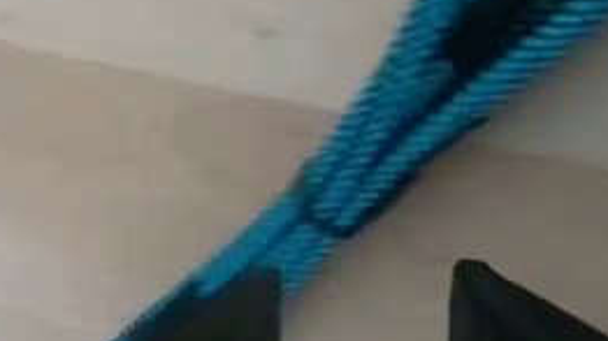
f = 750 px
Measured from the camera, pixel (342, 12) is 12.8 cm away.
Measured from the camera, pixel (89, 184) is 17.2 cm away.
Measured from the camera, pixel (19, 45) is 17.2 cm away.
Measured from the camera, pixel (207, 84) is 14.7 cm away.
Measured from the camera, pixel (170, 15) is 14.7 cm away.
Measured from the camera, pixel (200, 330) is 8.1 cm away.
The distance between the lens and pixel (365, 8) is 12.6 cm.
